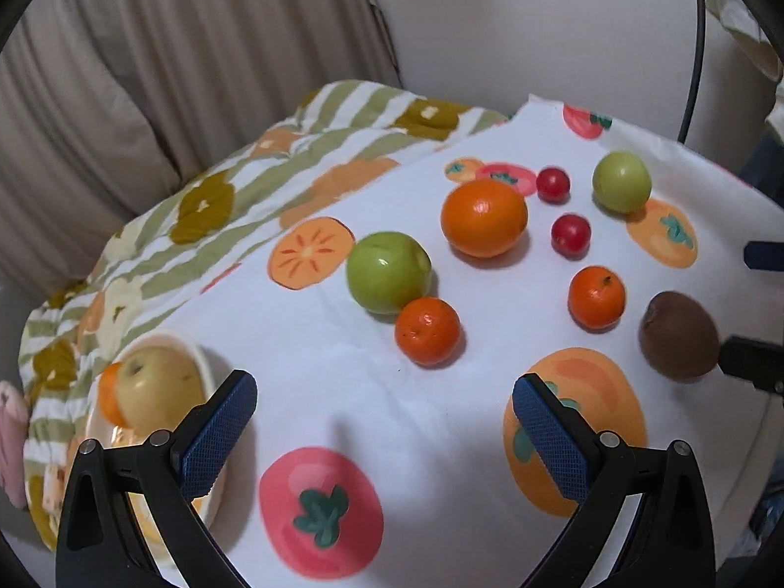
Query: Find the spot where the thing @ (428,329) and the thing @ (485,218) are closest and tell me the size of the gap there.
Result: 4 cm.
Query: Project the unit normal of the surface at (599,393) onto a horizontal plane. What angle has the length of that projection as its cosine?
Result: 90°.
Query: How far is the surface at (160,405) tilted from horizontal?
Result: 56°.
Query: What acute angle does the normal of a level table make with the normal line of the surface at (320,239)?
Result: 1°.
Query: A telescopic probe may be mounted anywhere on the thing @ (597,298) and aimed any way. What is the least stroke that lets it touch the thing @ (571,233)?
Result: 3 cm.
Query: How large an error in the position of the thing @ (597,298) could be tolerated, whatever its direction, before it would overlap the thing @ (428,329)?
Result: 7 cm.
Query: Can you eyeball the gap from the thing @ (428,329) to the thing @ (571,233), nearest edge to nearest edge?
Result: 10 cm.
